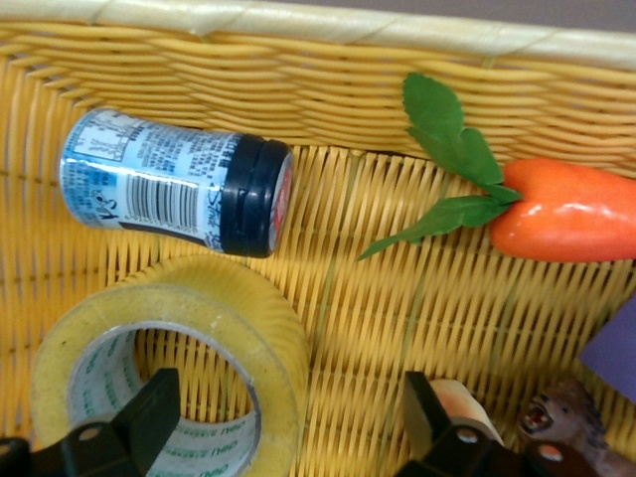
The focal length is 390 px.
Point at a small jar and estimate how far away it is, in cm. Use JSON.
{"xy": [179, 184], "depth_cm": 13.2}
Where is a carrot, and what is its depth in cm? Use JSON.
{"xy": [560, 211], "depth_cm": 14.1}
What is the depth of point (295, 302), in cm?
19.6
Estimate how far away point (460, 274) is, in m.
0.186
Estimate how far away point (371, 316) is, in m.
0.194
